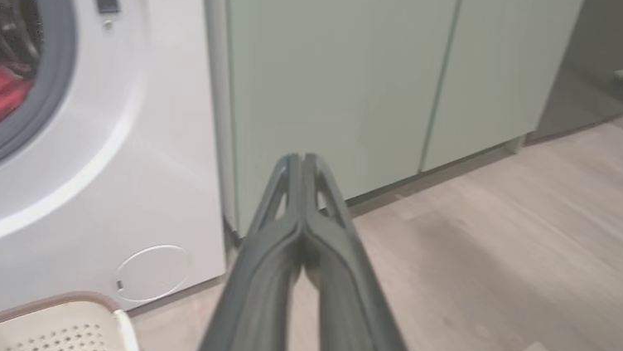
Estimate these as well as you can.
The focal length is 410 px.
Measured in 3D, the distance from the spot at pixel (530,7) to the spot at pixel (538,31) is 0.087 m.
Measured in 3D, the distance from the spot at pixel (21,2) to the spot at pixel (60,32) is 0.044 m.
Measured in 3D, the distance from the washing machine at pixel (148,120) to the spot at pixel (543,14) is 0.872 m.
Measured in 3D, the distance from the spot at pixel (292,63) to the spot at pixel (198,151) is 0.185 m.
